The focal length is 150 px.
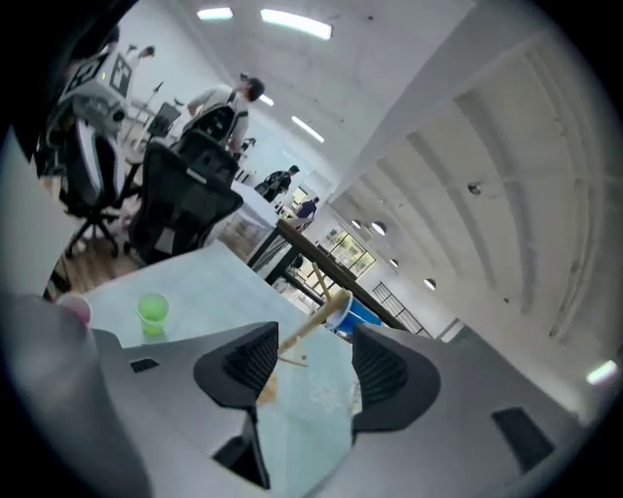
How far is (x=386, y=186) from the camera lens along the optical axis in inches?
156.64

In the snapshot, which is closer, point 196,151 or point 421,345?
point 421,345

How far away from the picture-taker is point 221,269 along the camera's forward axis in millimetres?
527

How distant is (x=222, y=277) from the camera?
501mm

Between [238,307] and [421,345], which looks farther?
[238,307]

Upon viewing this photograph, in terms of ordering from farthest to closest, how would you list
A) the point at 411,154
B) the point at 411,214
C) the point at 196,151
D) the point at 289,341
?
the point at 411,214
the point at 411,154
the point at 196,151
the point at 289,341

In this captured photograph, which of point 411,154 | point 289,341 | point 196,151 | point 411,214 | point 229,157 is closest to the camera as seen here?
point 289,341

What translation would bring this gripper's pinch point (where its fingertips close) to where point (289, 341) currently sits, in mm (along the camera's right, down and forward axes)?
(-45, 124, 149)

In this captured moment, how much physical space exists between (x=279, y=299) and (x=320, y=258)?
0.316 metres

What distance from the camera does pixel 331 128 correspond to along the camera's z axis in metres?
3.450

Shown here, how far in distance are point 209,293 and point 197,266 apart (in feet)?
0.379

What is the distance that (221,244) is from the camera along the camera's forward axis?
642 millimetres

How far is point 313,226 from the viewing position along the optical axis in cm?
574.3

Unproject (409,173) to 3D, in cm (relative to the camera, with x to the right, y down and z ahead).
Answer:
(225.7, -187.9, 297.4)

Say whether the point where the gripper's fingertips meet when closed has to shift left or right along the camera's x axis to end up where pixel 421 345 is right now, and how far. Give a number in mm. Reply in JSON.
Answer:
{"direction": "right", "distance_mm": 54}

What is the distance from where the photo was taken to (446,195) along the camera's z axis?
2.585 metres

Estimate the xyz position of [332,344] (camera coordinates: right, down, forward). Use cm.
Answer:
(8.1, 47.4, 66.2)

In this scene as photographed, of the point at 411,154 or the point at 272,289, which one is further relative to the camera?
the point at 411,154

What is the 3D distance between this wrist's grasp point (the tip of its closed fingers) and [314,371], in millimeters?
521

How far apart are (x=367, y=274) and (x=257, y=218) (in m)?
5.487

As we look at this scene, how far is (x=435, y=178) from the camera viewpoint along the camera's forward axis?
2.490m

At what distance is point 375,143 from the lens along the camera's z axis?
1.405 metres

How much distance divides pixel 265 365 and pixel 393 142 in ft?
5.896

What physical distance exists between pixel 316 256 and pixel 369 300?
45.3 cm

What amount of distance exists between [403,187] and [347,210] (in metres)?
2.470

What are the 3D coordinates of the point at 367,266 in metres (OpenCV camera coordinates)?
(2.157, 0.687, 5.984)

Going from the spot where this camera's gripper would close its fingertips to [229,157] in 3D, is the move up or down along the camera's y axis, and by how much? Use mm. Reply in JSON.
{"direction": "up", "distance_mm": 481}
